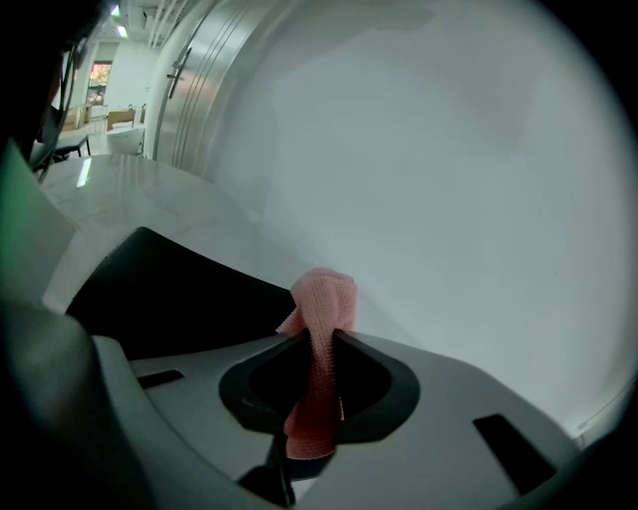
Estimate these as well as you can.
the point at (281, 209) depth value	258mm.
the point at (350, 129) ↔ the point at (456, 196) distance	159mm.
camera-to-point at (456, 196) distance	142mm.
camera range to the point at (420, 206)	164mm.
